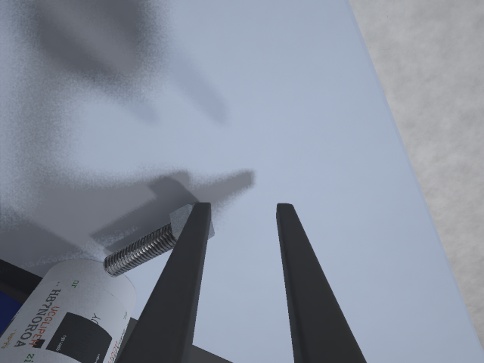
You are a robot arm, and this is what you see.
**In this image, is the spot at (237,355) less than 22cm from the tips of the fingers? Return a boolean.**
True

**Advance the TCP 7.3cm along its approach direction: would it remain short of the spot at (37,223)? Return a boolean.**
False

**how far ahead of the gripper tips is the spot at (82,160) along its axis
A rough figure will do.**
3cm.

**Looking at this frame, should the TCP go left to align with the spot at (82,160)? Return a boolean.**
True

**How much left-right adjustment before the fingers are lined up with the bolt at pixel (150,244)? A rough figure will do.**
Left: 4cm.

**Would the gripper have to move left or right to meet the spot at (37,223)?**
Left.

